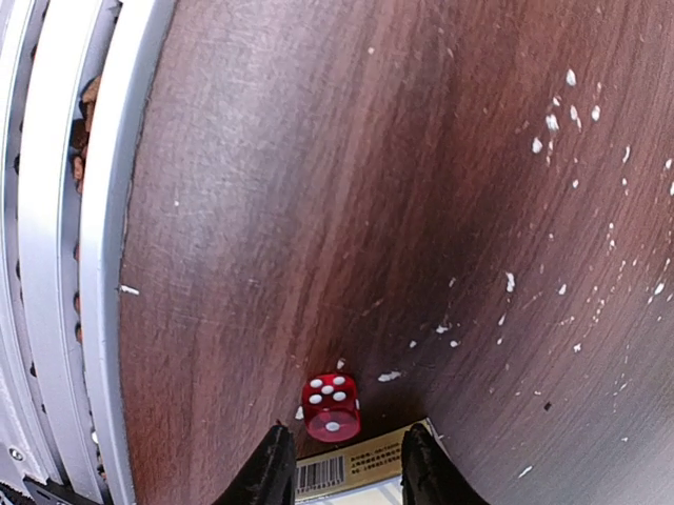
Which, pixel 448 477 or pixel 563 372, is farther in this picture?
pixel 563 372

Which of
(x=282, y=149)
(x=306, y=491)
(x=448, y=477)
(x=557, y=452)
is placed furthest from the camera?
(x=557, y=452)

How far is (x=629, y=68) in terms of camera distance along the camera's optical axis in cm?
7.5

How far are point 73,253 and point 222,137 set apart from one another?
0.064 meters

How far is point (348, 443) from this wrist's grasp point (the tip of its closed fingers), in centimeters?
3.0

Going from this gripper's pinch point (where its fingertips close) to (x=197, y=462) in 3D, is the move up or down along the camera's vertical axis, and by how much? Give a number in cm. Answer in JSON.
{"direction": "down", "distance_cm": 3.5}

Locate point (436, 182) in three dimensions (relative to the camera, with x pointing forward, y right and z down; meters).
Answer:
(0.087, 0.024, -0.017)

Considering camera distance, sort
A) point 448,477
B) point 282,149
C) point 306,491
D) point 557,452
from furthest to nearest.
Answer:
point 557,452 → point 306,491 → point 282,149 → point 448,477

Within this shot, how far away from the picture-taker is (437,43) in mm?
75

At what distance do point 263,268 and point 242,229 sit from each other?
0.012 m

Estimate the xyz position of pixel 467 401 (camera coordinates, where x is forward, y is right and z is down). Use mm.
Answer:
(113, 44, 53)

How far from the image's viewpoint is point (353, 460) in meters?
0.112

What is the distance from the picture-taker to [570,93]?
7.8 centimetres

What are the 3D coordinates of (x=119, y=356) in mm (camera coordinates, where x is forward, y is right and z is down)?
(104, -77, 37)

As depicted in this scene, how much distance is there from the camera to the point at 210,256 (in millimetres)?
92

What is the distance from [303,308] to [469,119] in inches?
2.63

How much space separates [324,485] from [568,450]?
12.0 centimetres

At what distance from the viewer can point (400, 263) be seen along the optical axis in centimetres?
9.4

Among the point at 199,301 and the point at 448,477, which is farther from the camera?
the point at 199,301

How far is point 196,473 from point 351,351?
9.8 centimetres

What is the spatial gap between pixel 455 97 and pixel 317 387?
0.297ft

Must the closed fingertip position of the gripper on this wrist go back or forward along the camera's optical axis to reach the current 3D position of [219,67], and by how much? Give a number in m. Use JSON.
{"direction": "back", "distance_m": 0.017}

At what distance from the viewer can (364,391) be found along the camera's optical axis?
110 mm

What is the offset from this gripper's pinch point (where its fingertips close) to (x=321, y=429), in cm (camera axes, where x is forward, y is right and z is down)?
(0.6, -0.8, -0.1)

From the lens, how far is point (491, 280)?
0.097 m

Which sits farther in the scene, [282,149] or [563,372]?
[563,372]

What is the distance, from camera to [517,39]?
7.4 cm
